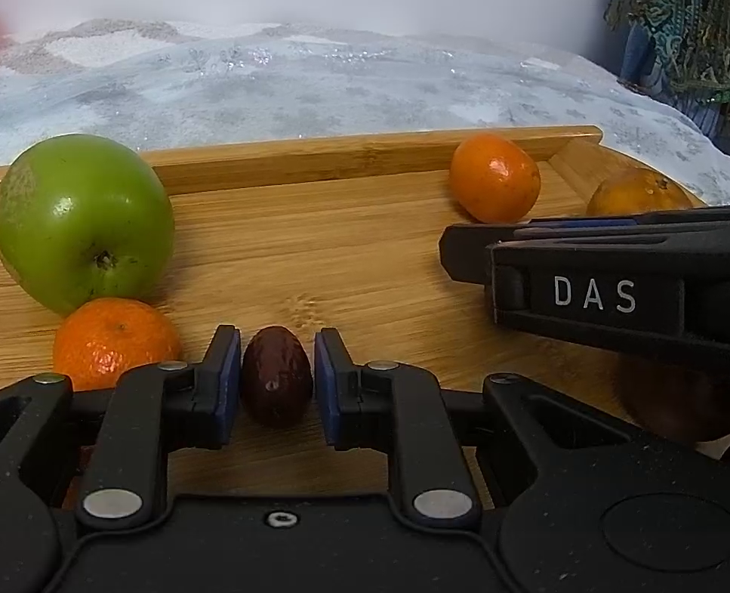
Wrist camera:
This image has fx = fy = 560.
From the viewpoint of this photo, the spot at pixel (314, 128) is 0.308 m away.
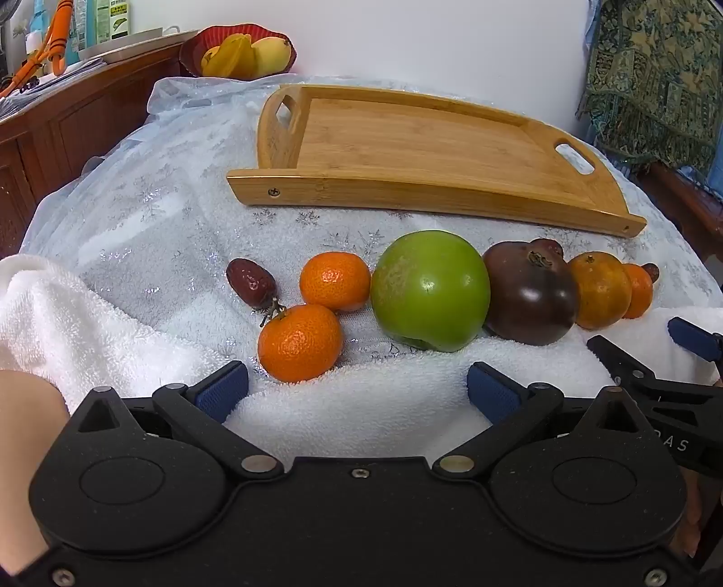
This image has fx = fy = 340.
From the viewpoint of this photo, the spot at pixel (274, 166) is 0.220 m away.
